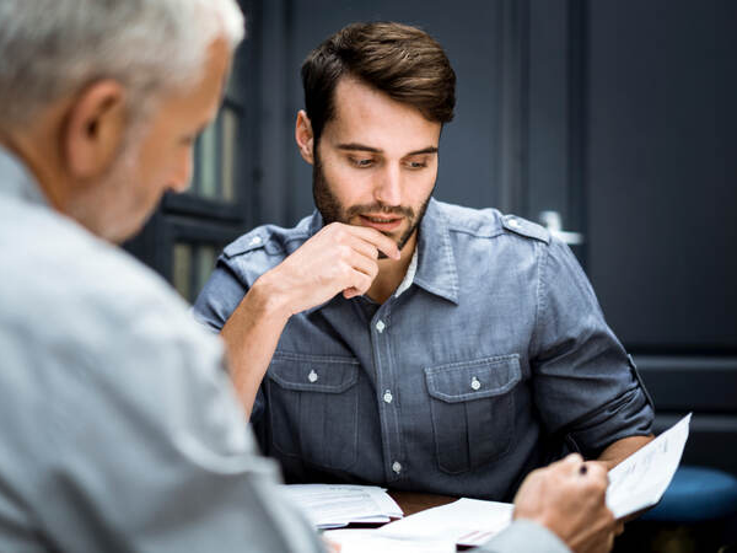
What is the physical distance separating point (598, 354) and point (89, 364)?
3.44 feet

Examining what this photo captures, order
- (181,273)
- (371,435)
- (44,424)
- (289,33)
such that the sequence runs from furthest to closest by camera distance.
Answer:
(289,33) → (181,273) → (371,435) → (44,424)

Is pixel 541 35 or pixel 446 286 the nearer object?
pixel 446 286

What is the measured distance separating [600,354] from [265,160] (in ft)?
5.73

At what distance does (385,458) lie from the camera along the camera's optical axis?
4.34 ft

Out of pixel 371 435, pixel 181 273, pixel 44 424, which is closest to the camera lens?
pixel 44 424

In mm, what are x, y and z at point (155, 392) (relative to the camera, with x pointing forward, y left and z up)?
(468, 127, -69)

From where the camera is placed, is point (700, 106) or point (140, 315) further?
point (700, 106)

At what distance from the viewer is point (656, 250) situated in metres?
2.55

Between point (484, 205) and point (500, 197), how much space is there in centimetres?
6

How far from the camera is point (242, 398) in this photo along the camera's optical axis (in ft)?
4.15

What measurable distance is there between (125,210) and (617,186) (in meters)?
2.18

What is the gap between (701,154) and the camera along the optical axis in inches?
100

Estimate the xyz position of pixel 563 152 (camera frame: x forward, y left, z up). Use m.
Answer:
(2.66, -0.65, 0.42)

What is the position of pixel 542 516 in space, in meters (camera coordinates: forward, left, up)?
(0.78, -0.17, -0.24)

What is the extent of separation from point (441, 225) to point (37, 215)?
3.39 feet

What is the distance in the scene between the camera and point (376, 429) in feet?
4.39

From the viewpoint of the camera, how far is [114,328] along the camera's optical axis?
47 cm

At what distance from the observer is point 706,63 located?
8.33 feet

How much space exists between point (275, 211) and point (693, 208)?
1397mm

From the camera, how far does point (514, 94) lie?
2.68 meters

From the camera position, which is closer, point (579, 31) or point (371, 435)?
point (371, 435)

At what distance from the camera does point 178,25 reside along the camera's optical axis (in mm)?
595
